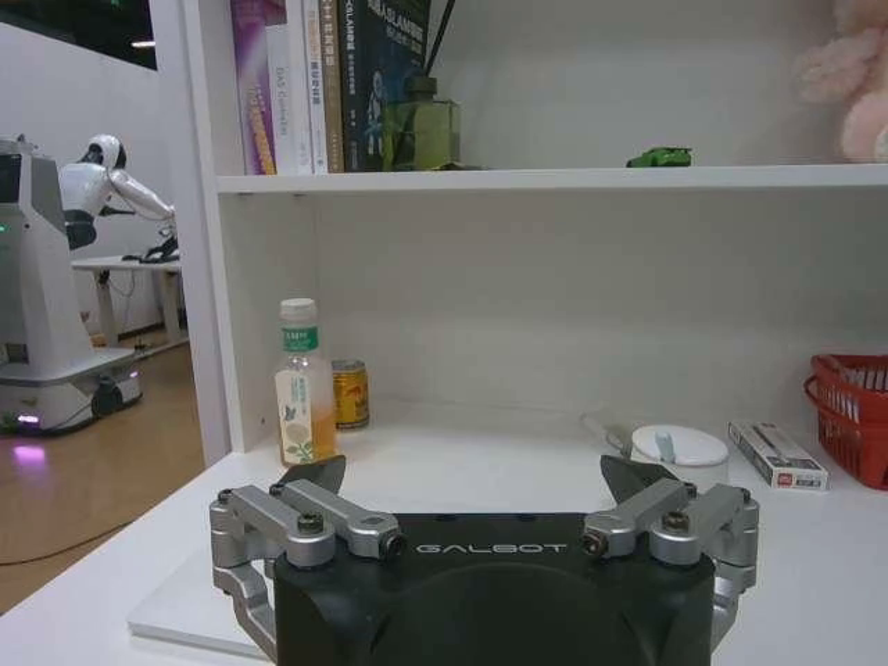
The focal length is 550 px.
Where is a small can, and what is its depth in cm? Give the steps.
Pixel: (350, 373)
Edges: (349, 360), (353, 428)
Size in the image = sqrt((353 - 349)**2 + (428 - 360)**2) = 68 px
Actual size ~ 9.6 cm
Distance = focal length * actual size / size in the image = 550 * 9.6 / 68 = 77.6 cm
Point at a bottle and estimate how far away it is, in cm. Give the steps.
Pixel: (303, 378)
Edges: (275, 383), (331, 378)
Size in the image = sqrt((331 - 275)**2 + (383 - 378)**2) = 56 px
Actual size ~ 6.5 cm
Distance = focal length * actual size / size in the image = 550 * 6.5 / 56 = 63.8 cm
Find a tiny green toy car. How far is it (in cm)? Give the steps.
Pixel: (663, 156)
Edges: (637, 157), (691, 157)
Size in the image = 691 - 637 = 54 px
Actual size ~ 5.5 cm
Distance = focal length * actual size / size in the image = 550 * 5.5 / 54 = 56.0 cm
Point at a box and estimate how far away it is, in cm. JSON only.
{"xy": [781, 461], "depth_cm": 62.4}
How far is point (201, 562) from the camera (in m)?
0.470
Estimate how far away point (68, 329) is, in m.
2.571
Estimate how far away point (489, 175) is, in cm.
55.2
